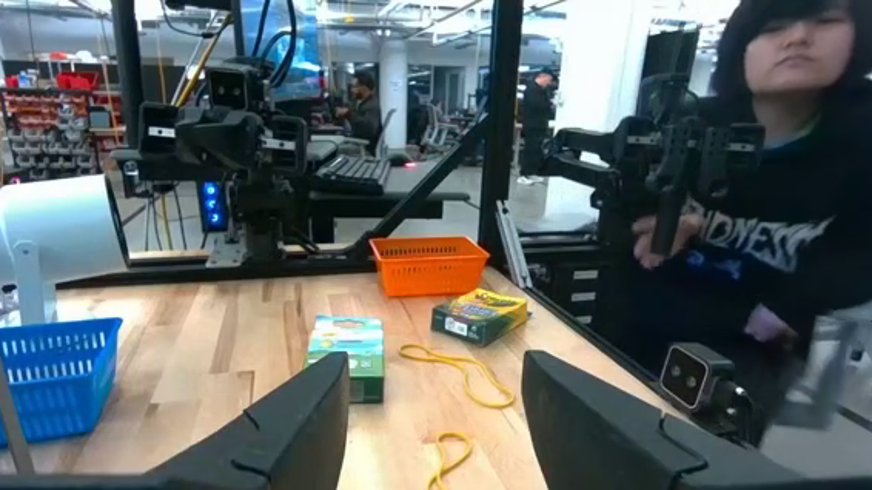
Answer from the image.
Prompt: Is the orange tray at pixel (425, 264) less than 0.4 m wide from edge to edge? Answer in JSON.
Response: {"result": true}

Prompt: To reach where the orange tray at pixel (425, 264) sits, must the blue tray at pixel (59, 355) move closer to the camera or farther from the camera? Answer in JSON.
Response: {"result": "farther"}

Prompt: What horizontal direction, left or right, takes the blue tray at pixel (59, 355) to the orange tray at pixel (425, 264) in this picture? Answer in JSON.
Response: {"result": "right"}

